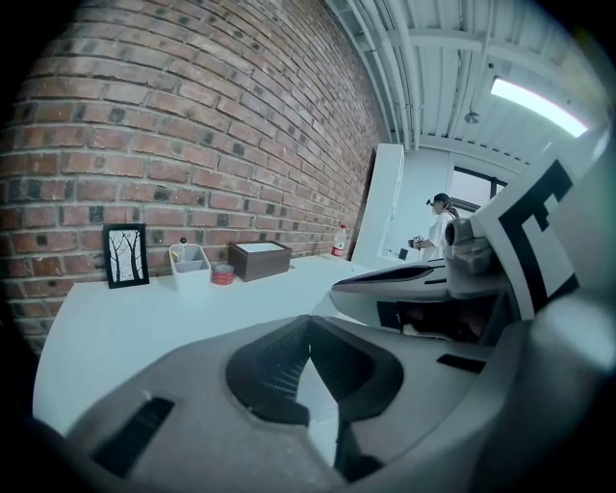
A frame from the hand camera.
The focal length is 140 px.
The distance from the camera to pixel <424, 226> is 73.8 inches.
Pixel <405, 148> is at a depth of 72.0 inches.
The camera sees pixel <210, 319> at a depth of 9.5 inches.
